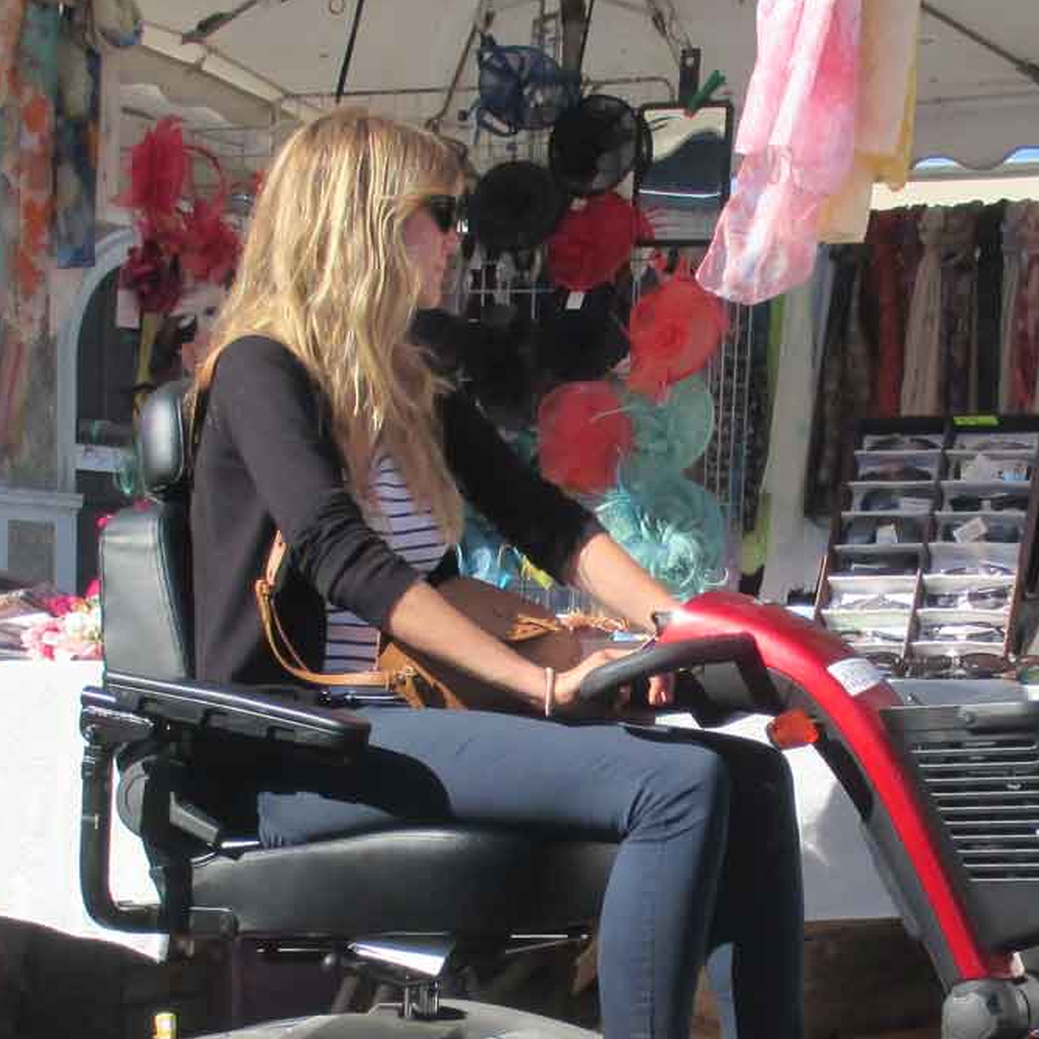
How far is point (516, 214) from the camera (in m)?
6.266
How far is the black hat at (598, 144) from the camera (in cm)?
646.1
